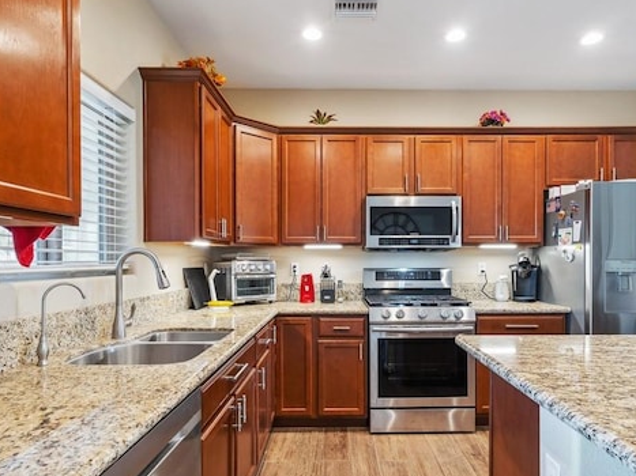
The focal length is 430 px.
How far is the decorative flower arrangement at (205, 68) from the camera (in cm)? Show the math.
Edges: (179, 61), (225, 84)
True size ~ 31.7 cm
Size in pixels = sqrt((225 - 179)**2 + (84 - 61)**2) = 51 px
Depth = focal length * true size / size in pixels = 430 * 31.7 / 51 = 267.3 cm
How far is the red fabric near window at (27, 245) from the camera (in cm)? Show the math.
Edges: (5, 229), (55, 228)
True size ~ 16.8 cm
Size in pixels = sqrt((55 - 5)**2 + (229 - 228)**2) = 50 px
Depth = focal length * true size / size in pixels = 430 * 16.8 / 50 = 144.5 cm
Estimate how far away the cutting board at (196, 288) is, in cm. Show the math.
Edges: (193, 267), (201, 308)
True size ~ 31.8 cm
Size in pixels = sqrt((201 - 193)**2 + (308 - 267)**2) = 42 px
Depth = focal length * true size / size in pixels = 430 * 31.8 / 42 = 325.6 cm
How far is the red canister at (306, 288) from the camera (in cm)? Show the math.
Edges: (307, 273), (306, 303)
True size ~ 26.9 cm
Size in pixels = sqrt((307 - 306)**2 + (303 - 273)**2) = 30 px
Depth = focal length * true size / size in pixels = 430 * 26.9 / 30 = 385.6 cm
